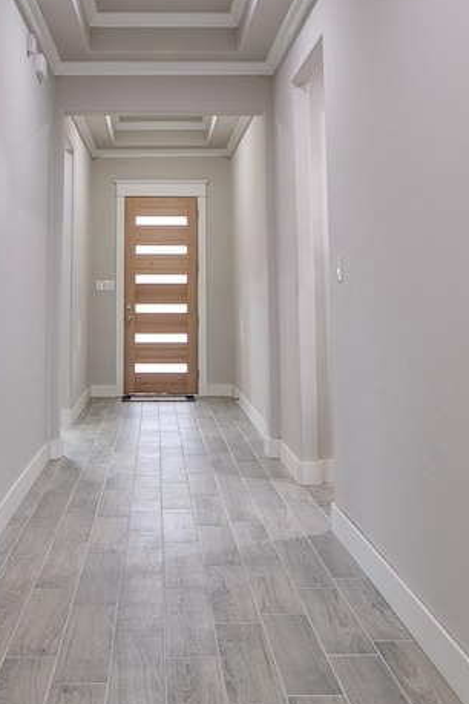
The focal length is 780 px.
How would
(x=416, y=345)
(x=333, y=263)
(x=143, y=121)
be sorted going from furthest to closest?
(x=143, y=121)
(x=333, y=263)
(x=416, y=345)

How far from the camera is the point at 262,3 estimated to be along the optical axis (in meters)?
4.06

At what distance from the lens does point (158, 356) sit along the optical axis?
8751 mm

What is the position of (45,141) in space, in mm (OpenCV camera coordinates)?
(-1224, -1353, 4826)

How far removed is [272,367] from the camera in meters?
5.61

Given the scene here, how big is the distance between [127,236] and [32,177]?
4184 millimetres

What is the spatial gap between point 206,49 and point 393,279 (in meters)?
2.89

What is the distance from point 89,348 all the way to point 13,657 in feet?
20.3

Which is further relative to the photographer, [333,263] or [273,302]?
[273,302]

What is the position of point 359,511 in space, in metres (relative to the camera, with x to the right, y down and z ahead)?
(0.50, 0.62, 3.46)

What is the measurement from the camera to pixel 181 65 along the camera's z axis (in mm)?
5123

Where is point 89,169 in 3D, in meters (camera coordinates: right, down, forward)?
(-1.57, -1.97, 8.19)

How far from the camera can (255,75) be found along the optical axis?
5.27m

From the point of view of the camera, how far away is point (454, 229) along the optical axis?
7.23ft

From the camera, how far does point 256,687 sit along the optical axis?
240 centimetres

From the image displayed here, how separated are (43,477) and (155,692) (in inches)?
106

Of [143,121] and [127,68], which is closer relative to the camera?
[127,68]

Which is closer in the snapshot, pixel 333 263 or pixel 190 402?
pixel 333 263

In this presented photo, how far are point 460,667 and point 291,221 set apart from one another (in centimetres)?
305

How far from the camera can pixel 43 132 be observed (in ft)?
15.5

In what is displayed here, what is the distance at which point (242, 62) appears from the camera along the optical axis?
203 inches

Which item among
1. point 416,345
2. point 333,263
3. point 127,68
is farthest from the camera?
point 127,68

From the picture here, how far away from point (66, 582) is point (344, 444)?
4.38ft
